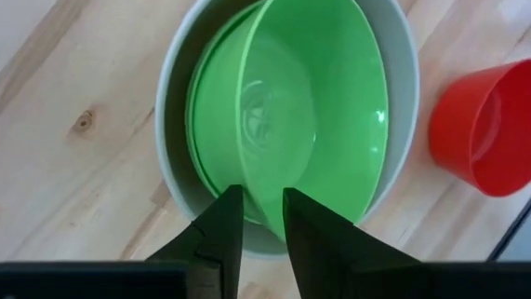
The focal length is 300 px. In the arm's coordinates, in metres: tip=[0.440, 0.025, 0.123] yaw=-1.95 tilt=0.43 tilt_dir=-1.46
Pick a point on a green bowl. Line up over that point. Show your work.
Green bowl: at (290, 105)
Where the gripper would land: (192, 153)
Gap right in the image ≈ 0.043 m
Gap up in the image ≈ 0.032 m
Image right, in the arm's axes = (cos(yaw), sin(yaw)) = (cos(-1.95), sin(-1.95)) = (-0.370, -0.929)
Image up, in the arm's axes = (-sin(yaw), cos(yaw)) = (0.929, -0.370)
Move = gap right * image right + gap up * image up = 0.043 * (-0.370, -0.929) + 0.032 * (0.929, -0.370) = (0.014, -0.052) m
Target = tip + move = (0.440, 0.025) + (0.014, -0.052) = (0.454, -0.027) m
Distance to move = sqrt(0.014^2 + (-0.052)^2) = 0.054 m
Lined up already (within 0.02 m)? 0.054 >= 0.02, so no
